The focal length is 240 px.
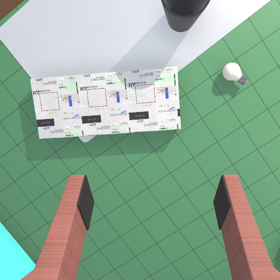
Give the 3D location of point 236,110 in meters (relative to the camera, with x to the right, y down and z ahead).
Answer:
(0.181, -0.055, 0.436)

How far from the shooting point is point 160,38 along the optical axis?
43.0 cm

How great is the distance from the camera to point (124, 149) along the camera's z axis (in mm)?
472

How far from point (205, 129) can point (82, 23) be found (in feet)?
0.976

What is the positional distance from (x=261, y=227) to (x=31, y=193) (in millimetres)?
473

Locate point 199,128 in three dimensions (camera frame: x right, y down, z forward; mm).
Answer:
(113, -22, 449)

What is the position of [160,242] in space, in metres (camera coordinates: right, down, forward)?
(0.044, 0.213, 0.495)

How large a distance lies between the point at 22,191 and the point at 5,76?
0.230 m

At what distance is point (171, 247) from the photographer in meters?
0.495

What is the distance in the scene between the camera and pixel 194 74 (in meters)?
0.434

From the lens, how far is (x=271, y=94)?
16.73 inches

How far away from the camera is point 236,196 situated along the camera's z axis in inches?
3.99

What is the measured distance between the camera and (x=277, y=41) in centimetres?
40.9

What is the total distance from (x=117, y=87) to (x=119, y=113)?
4.3 cm

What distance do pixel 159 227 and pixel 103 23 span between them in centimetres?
40.8

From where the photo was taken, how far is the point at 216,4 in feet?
1.346

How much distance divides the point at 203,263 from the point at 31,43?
0.550 meters

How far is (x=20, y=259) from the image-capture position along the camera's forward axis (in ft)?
1.680
